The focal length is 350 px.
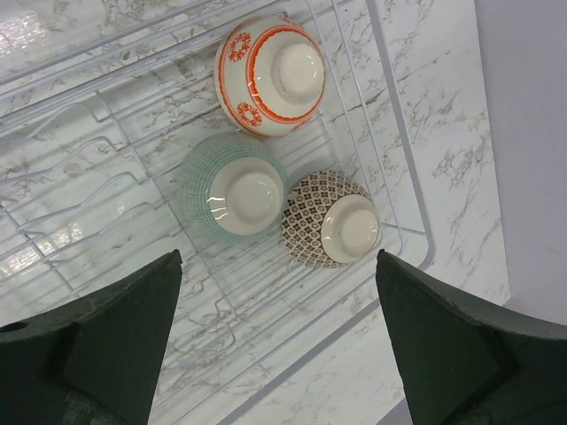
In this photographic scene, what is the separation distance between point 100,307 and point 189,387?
0.375 m

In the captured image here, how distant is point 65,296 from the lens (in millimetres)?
325

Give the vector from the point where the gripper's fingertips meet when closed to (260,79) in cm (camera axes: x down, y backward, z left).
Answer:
(-13.4, -14.2, 1.7)

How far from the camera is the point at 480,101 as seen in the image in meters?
0.517

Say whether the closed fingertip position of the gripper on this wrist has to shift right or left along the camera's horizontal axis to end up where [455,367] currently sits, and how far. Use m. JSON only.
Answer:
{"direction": "right", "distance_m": 0.044}

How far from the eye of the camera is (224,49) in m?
0.306

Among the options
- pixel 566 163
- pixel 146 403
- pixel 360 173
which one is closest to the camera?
pixel 146 403

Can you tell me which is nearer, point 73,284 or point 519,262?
point 73,284

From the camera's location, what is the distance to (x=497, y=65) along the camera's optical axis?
488 millimetres

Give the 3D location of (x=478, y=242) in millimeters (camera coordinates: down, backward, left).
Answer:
(51, -604, -346)

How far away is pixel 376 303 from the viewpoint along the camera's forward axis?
52.1 cm

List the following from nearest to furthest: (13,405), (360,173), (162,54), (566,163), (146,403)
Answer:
(13,405)
(146,403)
(162,54)
(360,173)
(566,163)

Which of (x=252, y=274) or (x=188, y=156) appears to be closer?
(x=188, y=156)

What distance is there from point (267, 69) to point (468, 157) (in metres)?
0.391

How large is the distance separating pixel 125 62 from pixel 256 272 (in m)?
0.255

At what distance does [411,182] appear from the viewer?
1.619ft

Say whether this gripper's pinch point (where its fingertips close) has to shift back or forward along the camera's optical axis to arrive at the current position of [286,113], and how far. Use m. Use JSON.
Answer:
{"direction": "forward", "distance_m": 0.163}

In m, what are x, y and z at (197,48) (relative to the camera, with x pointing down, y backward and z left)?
(-0.155, -0.323, 0.080)

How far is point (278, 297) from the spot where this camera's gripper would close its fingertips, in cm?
30.0

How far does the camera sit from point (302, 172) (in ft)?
1.336

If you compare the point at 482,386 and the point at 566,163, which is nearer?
the point at 482,386

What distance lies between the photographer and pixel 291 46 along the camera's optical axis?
286 millimetres

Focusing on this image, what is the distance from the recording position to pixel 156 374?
0.396ft

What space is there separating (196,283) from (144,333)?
27.8 centimetres

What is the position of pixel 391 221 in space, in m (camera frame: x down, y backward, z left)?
(0.012, -0.495, -0.156)

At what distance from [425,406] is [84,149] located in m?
0.317

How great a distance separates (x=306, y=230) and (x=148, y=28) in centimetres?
23.7
